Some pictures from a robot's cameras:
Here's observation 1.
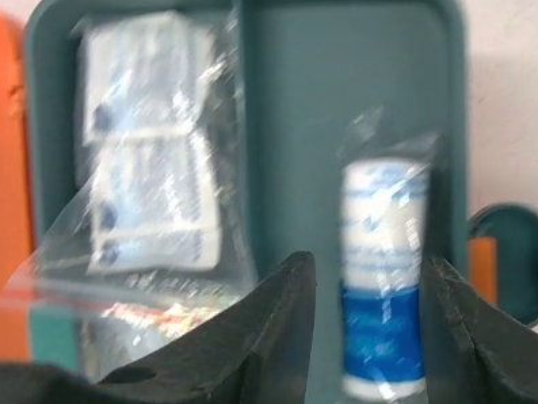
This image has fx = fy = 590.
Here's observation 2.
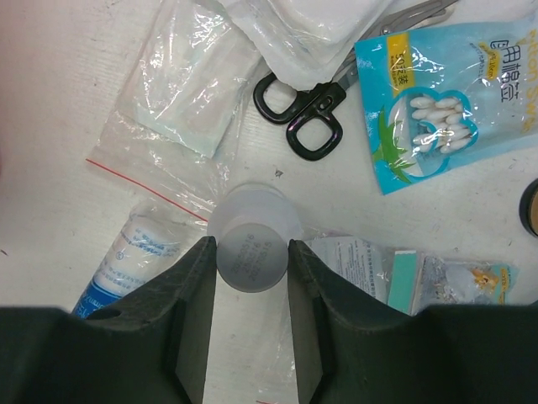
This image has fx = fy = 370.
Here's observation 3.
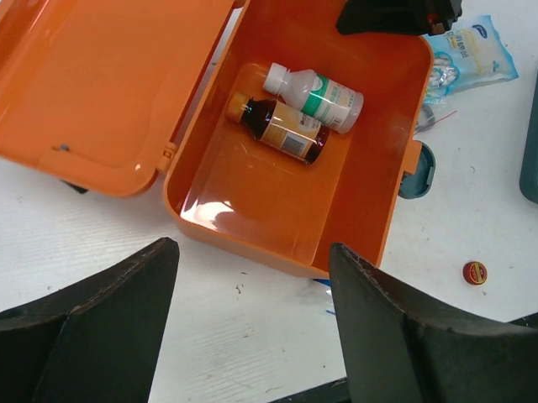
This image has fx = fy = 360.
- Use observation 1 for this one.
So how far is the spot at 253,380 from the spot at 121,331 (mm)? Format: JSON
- {"result_mm": 157}
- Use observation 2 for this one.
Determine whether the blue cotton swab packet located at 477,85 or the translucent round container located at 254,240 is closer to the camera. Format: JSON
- {"result": "translucent round container"}
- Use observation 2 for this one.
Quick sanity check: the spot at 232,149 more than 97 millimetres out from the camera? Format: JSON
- {"result": true}
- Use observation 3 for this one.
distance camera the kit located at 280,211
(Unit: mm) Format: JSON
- {"result_mm": 372}
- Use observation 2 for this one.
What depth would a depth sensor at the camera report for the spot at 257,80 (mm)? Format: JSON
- {"result_mm": 225}
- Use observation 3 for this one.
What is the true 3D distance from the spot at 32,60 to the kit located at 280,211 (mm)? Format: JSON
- {"result_mm": 246}
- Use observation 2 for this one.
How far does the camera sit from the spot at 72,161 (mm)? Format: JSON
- {"result_mm": 226}
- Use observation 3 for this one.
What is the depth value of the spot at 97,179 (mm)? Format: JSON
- {"result_mm": 253}
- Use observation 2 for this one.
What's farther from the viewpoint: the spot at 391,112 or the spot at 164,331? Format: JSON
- {"result": "spot at 391,112"}
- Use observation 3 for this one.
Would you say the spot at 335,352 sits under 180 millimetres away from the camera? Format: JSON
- {"result": false}
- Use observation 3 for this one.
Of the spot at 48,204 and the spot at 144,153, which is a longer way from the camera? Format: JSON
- {"result": "spot at 48,204"}
